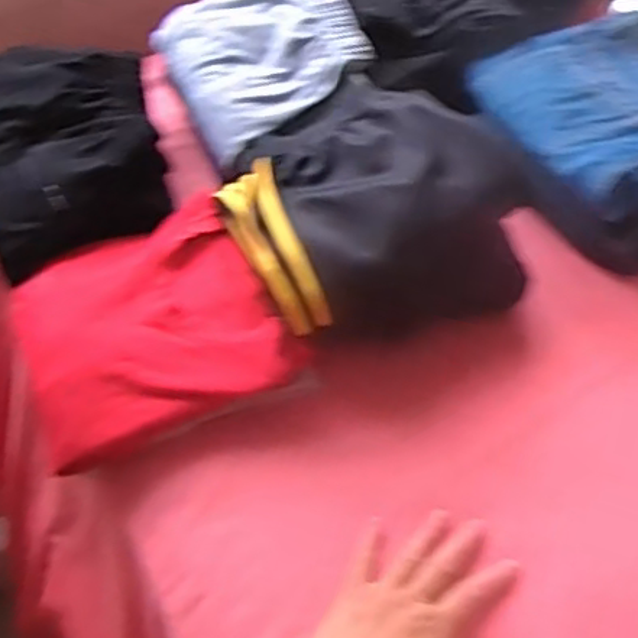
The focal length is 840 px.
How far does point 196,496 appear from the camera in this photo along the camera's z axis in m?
0.67

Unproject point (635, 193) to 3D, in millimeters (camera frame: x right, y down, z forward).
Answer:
(283, -115, 752)

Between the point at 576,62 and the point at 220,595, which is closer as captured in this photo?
the point at 220,595

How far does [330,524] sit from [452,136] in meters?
0.34

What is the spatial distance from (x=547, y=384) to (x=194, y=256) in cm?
32.6

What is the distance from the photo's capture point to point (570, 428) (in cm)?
69.2

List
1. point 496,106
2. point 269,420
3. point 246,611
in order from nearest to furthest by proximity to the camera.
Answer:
1. point 246,611
2. point 269,420
3. point 496,106

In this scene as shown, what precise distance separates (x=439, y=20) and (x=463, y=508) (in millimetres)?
506

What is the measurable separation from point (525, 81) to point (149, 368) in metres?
0.47

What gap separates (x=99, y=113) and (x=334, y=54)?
0.824ft

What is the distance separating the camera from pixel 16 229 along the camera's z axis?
0.76 metres

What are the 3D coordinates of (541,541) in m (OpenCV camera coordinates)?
(0.161, 0.159, 0.643)

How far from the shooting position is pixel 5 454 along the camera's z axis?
874 millimetres

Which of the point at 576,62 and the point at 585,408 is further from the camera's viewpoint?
the point at 576,62

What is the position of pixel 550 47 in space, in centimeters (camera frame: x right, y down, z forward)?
(24.3, -28.7, 85.8)

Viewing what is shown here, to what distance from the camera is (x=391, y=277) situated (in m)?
0.70

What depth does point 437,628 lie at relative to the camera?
0.59 meters

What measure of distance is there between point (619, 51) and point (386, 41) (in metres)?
0.24

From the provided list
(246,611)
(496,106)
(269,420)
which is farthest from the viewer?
(496,106)

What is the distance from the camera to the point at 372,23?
85.5 cm

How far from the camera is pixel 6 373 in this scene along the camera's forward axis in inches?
33.61

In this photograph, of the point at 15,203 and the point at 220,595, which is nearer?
the point at 220,595

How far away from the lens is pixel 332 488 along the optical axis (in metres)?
0.67
